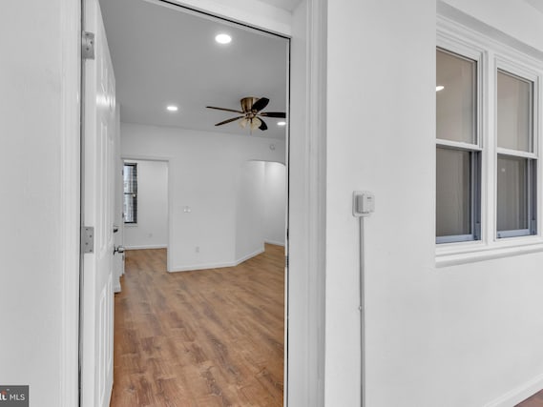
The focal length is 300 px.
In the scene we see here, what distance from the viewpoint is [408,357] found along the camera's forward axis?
1508 mm

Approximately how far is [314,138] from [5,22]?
1.07 metres

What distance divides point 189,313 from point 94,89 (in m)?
2.99

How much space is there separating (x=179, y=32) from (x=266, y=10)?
1347 millimetres

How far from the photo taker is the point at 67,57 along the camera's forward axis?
91 centimetres

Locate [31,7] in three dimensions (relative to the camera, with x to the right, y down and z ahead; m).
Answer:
(-0.68, -0.56, 0.85)

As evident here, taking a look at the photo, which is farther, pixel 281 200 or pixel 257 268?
pixel 281 200

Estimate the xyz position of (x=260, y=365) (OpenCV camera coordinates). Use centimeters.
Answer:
(-9, 130, 243)

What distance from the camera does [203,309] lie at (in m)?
3.70

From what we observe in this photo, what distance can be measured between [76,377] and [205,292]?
3.47m

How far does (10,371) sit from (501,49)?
3.02 m

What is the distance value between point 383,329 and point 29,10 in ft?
5.75

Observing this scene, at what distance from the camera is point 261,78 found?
341 centimetres

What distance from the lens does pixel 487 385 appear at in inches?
73.3

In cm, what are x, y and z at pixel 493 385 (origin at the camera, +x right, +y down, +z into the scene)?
(137, 113, 190)

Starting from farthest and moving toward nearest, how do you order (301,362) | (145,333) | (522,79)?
(145,333)
(522,79)
(301,362)

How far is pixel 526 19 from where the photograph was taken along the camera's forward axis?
2059 millimetres

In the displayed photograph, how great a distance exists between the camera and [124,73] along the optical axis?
3270 mm

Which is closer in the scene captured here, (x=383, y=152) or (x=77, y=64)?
(x=77, y=64)

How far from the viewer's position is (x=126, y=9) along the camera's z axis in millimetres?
2110

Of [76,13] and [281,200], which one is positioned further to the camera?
[281,200]

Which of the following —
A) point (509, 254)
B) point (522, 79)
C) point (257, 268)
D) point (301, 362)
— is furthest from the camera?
point (257, 268)

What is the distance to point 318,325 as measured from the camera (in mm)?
1321
